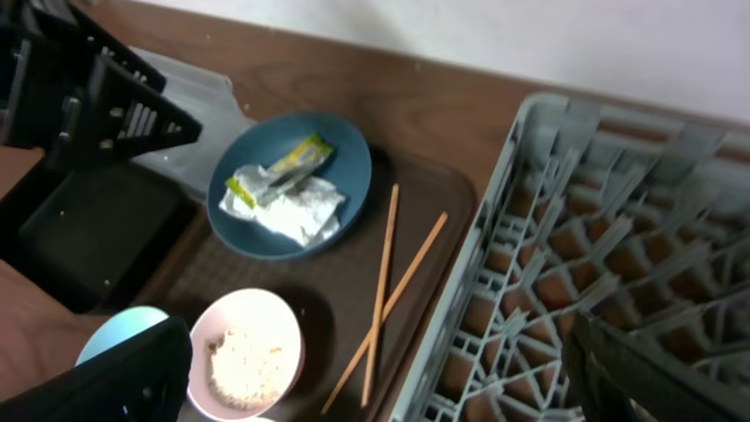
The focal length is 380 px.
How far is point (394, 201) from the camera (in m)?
0.45
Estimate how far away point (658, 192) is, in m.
0.39
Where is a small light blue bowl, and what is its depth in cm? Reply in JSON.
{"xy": [272, 138], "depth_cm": 50.0}
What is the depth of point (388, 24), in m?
0.54
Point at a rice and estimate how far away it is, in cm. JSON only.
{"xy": [246, 365], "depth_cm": 38.4}
